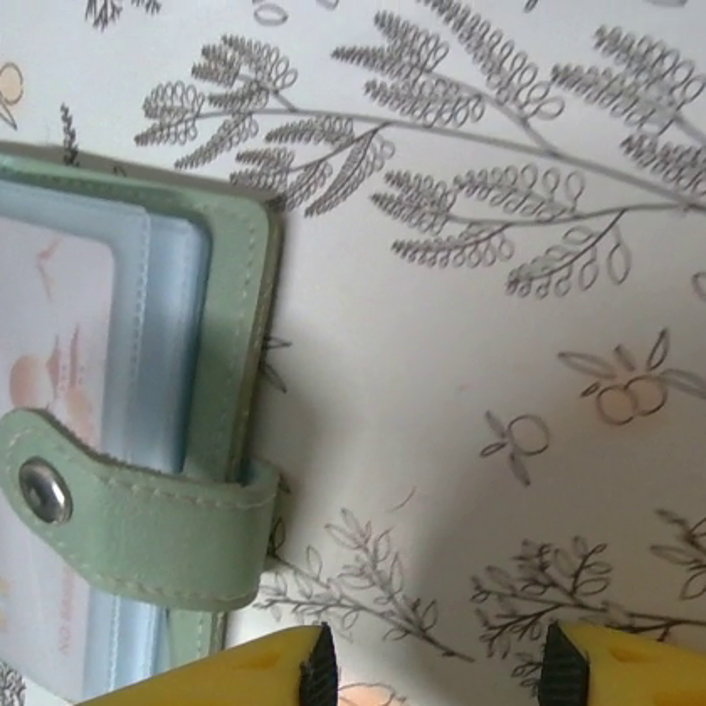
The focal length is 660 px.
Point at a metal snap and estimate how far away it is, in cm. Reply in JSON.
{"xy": [42, 488], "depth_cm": 9.3}
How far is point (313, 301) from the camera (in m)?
0.10
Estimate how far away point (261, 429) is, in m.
0.11
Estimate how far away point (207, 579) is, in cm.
9.3
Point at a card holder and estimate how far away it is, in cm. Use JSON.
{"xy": [167, 530], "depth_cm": 9.0}
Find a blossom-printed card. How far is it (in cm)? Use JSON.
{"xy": [14, 293], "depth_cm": 12.1}
